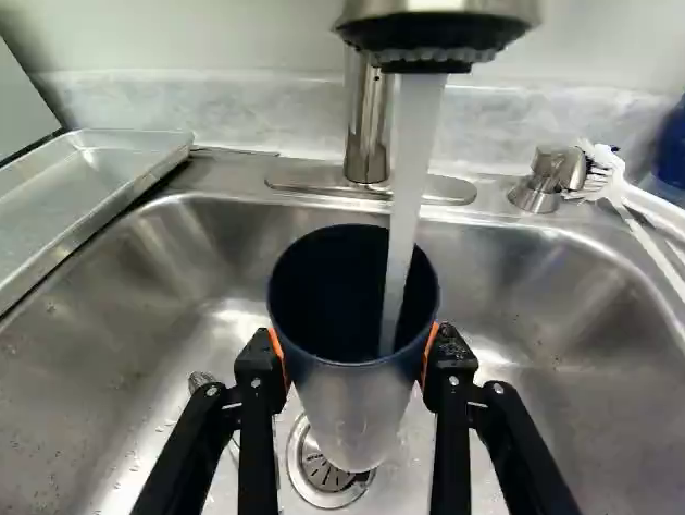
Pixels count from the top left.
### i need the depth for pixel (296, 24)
Around 12.6 inches

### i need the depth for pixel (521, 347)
Around 13.6 inches

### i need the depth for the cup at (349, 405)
Around 4.2 inches

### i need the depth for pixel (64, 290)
Around 10.0 inches

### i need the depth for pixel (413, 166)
Around 3.4 inches

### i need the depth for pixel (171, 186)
Around 13.4 inches

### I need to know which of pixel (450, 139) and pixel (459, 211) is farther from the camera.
Pixel (450, 139)

